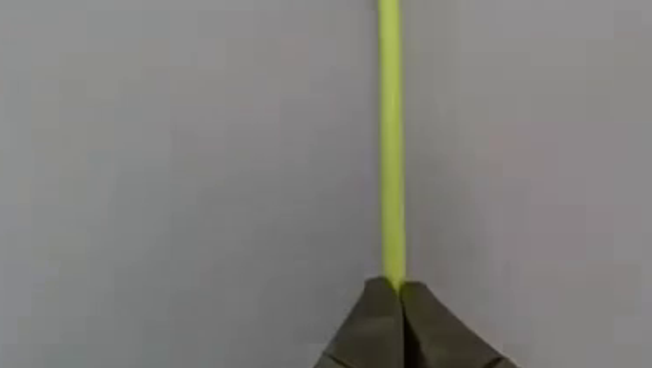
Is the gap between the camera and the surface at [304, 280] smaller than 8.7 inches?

Yes.

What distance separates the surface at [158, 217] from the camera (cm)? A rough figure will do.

It's 13 centimeters away.

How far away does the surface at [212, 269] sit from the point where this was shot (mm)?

About 124 millimeters from the camera.

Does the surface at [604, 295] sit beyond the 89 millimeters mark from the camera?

Yes.

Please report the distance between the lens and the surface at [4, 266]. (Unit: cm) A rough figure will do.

Around 13 centimeters.

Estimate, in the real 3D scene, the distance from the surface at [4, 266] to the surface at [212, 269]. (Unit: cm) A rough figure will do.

approx 5 centimeters

